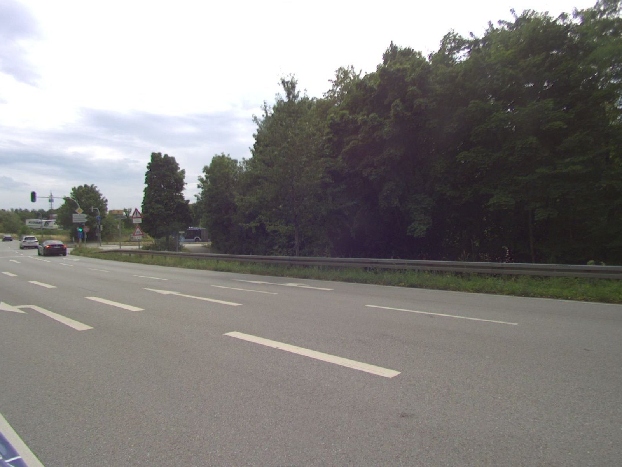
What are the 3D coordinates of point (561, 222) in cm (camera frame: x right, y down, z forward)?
(1243, -52, 2003)

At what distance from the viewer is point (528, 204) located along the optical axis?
19165 millimetres

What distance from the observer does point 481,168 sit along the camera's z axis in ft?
57.2

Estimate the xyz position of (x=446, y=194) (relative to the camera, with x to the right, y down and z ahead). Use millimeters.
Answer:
(6364, -1774, 18732)

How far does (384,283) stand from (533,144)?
309 inches

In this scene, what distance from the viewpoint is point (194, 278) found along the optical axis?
15.9 meters

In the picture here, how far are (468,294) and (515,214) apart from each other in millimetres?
10665

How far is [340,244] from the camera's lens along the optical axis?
26.2 metres

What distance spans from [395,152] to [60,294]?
13936mm

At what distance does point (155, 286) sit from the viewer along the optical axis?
12.9 m

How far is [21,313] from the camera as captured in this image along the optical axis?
25.1 feet

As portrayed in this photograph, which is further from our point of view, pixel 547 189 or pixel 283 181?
pixel 283 181

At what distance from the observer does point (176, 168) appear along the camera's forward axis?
145 feet

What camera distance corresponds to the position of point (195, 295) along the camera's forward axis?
35.0ft

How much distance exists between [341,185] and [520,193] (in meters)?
7.63

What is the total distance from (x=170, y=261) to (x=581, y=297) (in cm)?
2095

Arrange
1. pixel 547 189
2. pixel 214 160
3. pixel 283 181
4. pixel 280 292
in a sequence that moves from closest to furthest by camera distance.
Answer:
pixel 280 292 → pixel 547 189 → pixel 283 181 → pixel 214 160

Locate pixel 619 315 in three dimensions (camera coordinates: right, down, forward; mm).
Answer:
(5800, 1496, 7674)

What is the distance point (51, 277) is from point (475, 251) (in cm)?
1998

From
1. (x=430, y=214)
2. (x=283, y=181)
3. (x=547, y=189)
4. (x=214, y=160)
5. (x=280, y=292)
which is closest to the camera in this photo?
(x=280, y=292)

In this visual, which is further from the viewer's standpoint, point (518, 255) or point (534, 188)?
point (518, 255)

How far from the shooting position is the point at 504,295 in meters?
10.3

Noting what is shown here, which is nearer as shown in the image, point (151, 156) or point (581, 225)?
point (581, 225)
